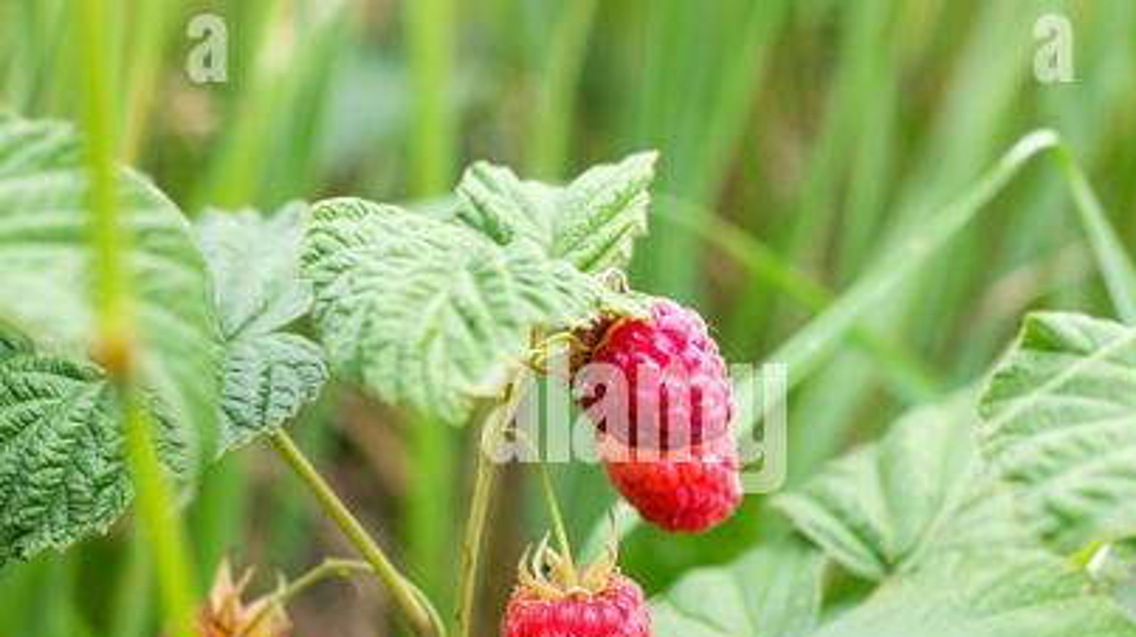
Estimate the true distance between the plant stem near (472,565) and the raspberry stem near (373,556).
0.011 m

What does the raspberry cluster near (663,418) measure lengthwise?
0.023 m

